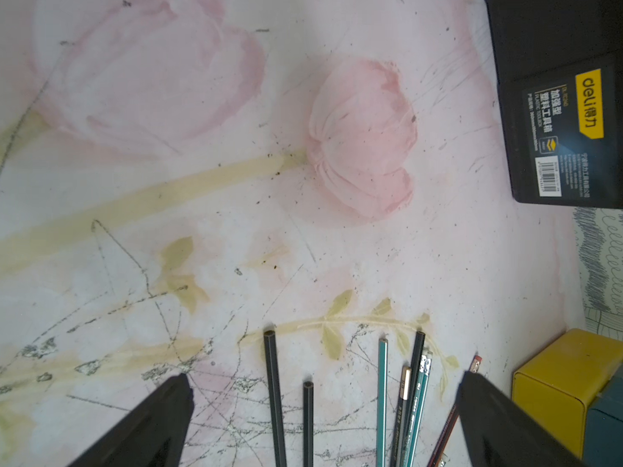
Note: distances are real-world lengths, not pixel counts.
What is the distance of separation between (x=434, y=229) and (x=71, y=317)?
0.256 m

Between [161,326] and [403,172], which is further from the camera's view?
[403,172]

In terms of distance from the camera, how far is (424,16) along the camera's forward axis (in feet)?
0.745

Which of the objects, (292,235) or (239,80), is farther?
(292,235)

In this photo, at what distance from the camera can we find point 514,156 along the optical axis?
0.988 feet

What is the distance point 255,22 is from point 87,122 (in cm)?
9.8

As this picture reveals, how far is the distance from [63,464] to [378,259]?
8.04 inches

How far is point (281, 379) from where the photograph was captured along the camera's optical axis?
7.47 inches

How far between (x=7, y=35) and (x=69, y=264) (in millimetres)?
86

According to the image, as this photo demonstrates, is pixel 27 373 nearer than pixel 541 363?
Yes

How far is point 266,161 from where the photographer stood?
0.171 metres

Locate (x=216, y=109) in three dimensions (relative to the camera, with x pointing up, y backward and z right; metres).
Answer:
(0.062, -0.155, -0.050)

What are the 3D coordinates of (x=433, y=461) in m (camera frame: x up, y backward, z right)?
(-0.217, -0.285, 0.124)

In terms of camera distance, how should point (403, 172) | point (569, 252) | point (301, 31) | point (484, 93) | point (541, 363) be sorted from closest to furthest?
1. point (301, 31)
2. point (403, 172)
3. point (484, 93)
4. point (541, 363)
5. point (569, 252)

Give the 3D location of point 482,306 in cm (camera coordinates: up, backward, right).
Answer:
(-7.7, -31.5, 19.5)

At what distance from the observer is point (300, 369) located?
197mm

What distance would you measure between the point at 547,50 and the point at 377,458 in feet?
1.200

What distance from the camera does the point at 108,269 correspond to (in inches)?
5.42

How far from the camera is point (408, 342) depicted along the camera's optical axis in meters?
0.253

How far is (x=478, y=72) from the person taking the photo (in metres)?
0.271

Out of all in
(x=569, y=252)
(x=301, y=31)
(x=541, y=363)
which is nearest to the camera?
(x=301, y=31)

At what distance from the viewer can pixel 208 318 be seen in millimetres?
162

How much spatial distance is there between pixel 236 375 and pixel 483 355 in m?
0.295
